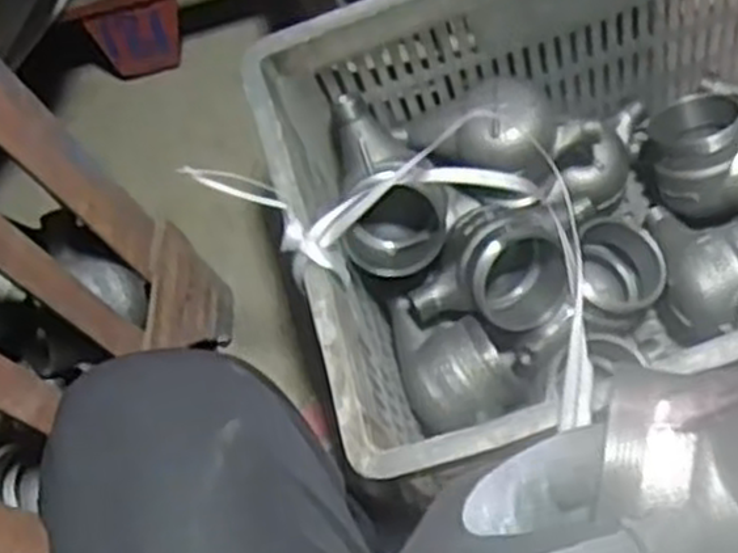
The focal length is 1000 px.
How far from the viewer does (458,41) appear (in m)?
0.712

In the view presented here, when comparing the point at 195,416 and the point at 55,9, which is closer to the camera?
the point at 195,416

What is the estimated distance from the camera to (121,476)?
0.377 m

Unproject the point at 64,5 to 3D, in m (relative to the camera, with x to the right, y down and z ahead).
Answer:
(-0.264, -0.236, 0.888)

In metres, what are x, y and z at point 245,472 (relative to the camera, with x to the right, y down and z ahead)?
(-0.047, 0.075, 0.387)

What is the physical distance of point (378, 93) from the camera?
2.382ft

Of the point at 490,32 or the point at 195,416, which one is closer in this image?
the point at 195,416

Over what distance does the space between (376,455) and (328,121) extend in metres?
0.279

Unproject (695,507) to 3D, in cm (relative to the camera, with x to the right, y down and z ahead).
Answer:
(9.6, 6.8, 29.0)

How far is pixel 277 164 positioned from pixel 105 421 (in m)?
0.279

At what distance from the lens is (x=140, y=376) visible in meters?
0.401

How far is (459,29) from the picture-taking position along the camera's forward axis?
0.703 meters

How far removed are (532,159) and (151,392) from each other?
395 millimetres

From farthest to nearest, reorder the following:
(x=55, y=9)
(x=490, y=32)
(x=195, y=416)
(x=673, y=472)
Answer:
(x=55, y=9) → (x=490, y=32) → (x=195, y=416) → (x=673, y=472)

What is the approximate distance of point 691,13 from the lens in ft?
2.439

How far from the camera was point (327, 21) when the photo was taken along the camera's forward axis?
0.663 metres

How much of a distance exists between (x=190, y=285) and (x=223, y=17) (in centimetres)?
37.1

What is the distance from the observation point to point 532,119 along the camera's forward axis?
2.339 ft

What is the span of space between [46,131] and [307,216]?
0.533 ft

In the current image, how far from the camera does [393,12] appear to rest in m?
0.666

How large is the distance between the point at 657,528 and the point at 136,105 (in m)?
0.815

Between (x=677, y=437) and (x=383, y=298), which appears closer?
(x=677, y=437)

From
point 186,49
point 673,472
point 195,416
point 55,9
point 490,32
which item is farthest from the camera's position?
point 186,49
